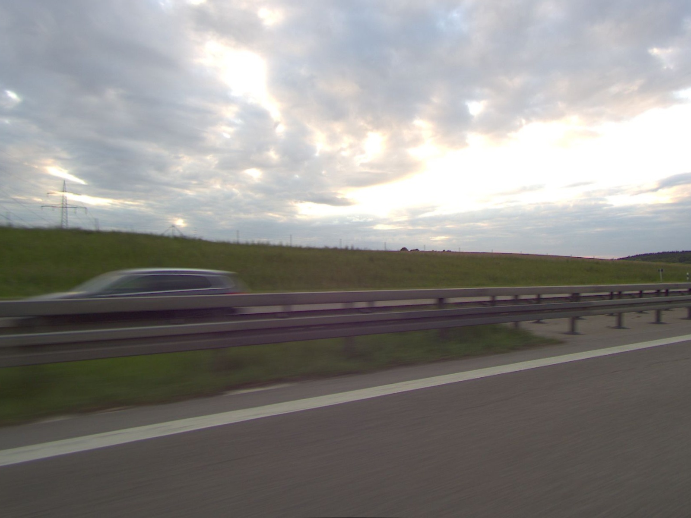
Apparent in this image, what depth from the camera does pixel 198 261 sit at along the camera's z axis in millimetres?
26505

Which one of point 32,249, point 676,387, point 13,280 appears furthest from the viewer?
point 32,249

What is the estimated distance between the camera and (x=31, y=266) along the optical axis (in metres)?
21.6

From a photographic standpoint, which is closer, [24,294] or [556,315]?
[556,315]

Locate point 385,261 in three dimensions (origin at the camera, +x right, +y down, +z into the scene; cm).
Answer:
(342, 22, 3558)

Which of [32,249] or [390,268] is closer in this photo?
[32,249]

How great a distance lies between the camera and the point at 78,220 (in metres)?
29.8

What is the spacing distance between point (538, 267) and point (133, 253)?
39170 millimetres

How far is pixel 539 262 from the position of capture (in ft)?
165

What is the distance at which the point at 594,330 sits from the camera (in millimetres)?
10447

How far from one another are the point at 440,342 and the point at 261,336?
3.33 metres

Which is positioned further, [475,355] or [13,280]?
[13,280]

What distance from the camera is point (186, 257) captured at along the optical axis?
87.6 feet

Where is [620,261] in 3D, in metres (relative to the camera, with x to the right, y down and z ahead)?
(40.18, 0.42, 60.93)

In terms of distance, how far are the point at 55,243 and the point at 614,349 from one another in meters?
28.1

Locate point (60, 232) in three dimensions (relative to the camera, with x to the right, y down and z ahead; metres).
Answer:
(-18.14, -1.60, 27.60)

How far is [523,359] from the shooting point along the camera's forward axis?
6730mm

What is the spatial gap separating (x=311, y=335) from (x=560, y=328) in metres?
7.92

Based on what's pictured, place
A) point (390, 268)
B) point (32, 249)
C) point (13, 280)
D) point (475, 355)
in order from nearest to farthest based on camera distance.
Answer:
point (475, 355) → point (13, 280) → point (32, 249) → point (390, 268)

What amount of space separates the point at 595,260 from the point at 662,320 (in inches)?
2051

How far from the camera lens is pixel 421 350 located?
7001 millimetres

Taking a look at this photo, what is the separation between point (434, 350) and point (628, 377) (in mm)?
2771

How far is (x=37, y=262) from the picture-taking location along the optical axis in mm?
22278
